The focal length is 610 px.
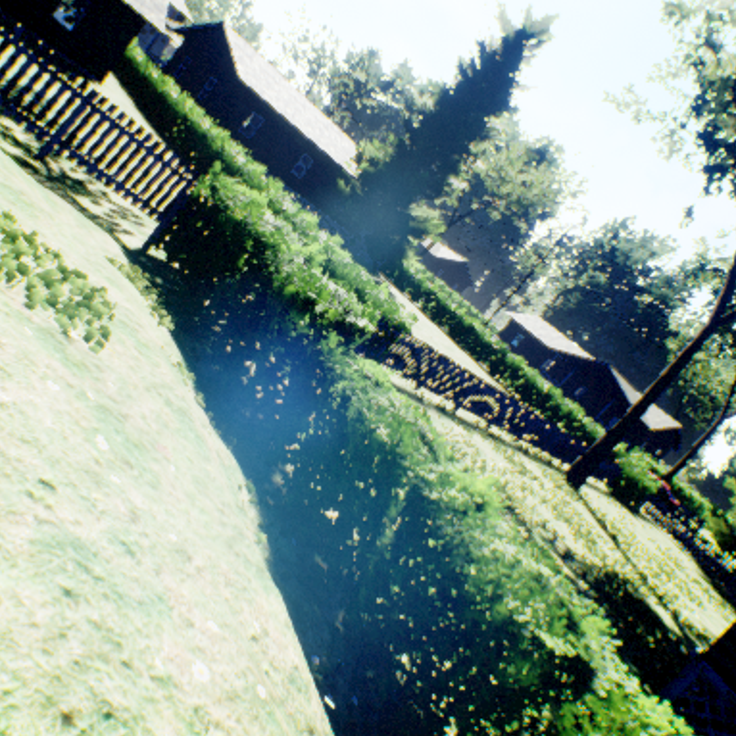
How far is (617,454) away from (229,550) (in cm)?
3651

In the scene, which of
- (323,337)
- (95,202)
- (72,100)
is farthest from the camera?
(95,202)

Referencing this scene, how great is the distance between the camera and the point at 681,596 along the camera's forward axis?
73.1ft

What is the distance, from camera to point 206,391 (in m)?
7.82

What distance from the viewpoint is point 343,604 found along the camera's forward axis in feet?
21.7

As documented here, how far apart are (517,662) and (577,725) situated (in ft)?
1.92

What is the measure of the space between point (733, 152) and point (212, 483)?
27118 mm

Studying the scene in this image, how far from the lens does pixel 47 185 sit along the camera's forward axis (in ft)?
29.0

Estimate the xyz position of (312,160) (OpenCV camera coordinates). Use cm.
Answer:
(-395, -1451, 4115)

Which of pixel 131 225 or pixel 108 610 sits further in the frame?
pixel 131 225

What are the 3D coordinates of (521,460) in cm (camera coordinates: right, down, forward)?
(526, 307, 2234)

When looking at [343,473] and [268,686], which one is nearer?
[268,686]

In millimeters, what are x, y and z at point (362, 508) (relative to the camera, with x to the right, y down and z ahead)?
(-83, 1352, 6293)

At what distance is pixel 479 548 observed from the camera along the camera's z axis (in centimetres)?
564

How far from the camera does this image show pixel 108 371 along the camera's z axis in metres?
4.26

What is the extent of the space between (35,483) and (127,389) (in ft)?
6.22

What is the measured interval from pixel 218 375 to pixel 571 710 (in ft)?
19.7

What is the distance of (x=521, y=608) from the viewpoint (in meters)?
5.17

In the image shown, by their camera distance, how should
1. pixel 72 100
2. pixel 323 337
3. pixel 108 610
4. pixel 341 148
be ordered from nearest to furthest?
pixel 108 610 < pixel 323 337 < pixel 72 100 < pixel 341 148

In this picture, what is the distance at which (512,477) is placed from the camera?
60.8 ft

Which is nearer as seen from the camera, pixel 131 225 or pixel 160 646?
pixel 160 646

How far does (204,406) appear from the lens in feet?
22.0

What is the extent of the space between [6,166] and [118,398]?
5047 mm
